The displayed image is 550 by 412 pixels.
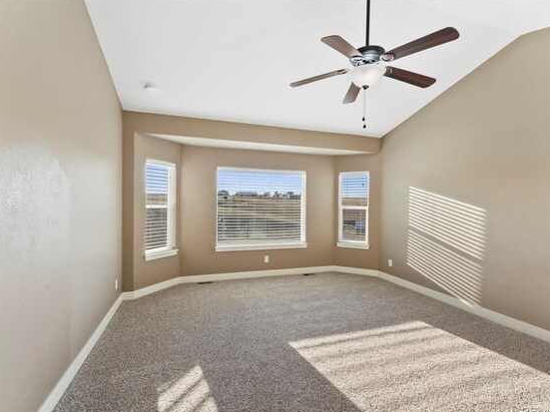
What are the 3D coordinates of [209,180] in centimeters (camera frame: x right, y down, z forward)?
(-113, -44, 469)

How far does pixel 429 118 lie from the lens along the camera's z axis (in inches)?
167

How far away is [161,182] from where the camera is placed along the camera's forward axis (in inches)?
169

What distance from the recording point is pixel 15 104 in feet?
4.61

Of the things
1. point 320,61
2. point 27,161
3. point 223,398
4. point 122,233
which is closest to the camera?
point 27,161

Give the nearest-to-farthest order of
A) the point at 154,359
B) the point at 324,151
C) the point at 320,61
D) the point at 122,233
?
the point at 154,359
the point at 320,61
the point at 122,233
the point at 324,151

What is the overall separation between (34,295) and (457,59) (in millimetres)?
4587

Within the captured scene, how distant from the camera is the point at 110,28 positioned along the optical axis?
8.47 feet

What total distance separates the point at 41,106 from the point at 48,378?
5.68 ft

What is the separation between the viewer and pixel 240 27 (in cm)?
268

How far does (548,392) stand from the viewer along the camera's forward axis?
82.7 inches

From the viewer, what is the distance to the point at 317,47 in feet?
9.74

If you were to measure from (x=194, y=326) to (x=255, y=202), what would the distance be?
254 centimetres

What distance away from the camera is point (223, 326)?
3.05 m

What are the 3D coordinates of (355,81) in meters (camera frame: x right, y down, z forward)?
(0.62, -0.96, 2.17)

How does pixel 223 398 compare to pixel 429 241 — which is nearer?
pixel 223 398

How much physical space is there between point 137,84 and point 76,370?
9.83ft

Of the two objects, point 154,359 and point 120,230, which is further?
point 120,230

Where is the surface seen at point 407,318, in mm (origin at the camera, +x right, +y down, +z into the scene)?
(1581, 1351, 3365)

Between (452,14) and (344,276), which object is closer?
(452,14)

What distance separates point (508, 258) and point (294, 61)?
130 inches

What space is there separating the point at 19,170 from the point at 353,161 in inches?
192

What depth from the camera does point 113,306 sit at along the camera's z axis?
328 centimetres
